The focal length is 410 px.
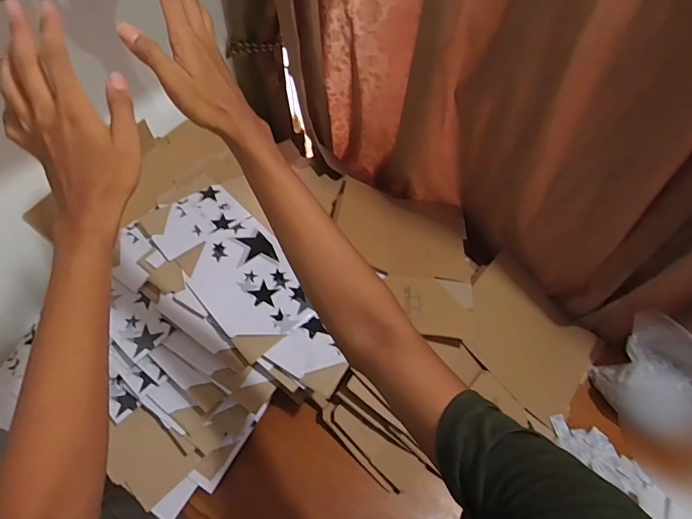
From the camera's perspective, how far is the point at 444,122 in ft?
2.823

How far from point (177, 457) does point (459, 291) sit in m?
0.652

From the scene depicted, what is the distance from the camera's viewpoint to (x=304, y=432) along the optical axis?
0.818 metres

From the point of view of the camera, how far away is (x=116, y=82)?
0.350 m

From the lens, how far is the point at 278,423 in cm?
82.3

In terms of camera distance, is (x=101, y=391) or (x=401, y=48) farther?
(x=401, y=48)

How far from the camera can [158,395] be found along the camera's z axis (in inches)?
30.30

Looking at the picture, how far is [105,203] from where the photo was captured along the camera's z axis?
0.331 metres

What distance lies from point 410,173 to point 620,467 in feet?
2.433

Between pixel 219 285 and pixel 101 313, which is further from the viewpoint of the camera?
pixel 219 285

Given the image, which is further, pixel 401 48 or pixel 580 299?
pixel 580 299

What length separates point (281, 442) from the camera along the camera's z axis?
80.6cm

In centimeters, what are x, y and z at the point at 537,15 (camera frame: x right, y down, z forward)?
(27.2, -34.9, 61.1)

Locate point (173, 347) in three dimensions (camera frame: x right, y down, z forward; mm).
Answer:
(-335, 170, 785)

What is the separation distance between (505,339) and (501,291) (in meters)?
0.105

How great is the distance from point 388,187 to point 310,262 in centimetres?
87.1

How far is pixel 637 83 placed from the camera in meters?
0.617

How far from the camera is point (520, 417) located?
85.7cm

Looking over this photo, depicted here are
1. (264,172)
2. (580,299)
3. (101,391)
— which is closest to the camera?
(101,391)

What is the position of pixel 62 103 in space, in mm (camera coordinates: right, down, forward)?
(-223, -122, 313)

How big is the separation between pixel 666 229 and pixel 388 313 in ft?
1.789

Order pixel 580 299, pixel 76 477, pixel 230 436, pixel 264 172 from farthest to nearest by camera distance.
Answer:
1. pixel 580 299
2. pixel 230 436
3. pixel 264 172
4. pixel 76 477

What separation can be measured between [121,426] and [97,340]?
0.535m
